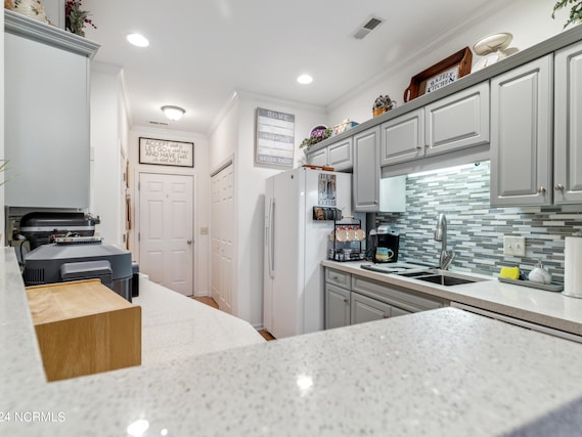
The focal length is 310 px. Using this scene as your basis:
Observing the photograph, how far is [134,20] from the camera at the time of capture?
2276 mm

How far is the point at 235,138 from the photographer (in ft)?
11.5

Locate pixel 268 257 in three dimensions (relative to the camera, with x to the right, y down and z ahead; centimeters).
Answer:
(-24, 41, 326)

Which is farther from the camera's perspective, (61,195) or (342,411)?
(61,195)

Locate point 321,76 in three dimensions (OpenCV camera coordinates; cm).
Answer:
(31, -142, 304)

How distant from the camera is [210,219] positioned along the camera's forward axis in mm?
5105

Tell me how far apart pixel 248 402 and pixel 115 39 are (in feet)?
10.1

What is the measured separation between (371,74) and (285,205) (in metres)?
1.53

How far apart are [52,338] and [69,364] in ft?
0.16

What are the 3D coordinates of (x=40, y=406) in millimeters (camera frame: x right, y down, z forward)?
(-188, 142, 237)

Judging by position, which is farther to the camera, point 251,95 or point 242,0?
point 251,95

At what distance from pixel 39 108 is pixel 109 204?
48.6 inches

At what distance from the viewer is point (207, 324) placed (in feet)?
3.89

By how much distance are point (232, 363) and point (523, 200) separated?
181cm

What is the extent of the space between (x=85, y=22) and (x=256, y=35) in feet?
3.89

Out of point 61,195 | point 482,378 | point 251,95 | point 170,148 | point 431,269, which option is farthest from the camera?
point 170,148

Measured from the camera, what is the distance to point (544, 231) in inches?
67.2

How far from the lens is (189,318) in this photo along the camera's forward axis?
1.26 meters

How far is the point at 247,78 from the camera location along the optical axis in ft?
10.2

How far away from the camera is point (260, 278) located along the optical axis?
3.57 meters

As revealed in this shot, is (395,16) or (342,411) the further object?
(395,16)

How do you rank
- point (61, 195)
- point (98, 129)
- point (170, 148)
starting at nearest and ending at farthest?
point (61, 195) < point (98, 129) < point (170, 148)

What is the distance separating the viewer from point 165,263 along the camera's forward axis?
4884mm
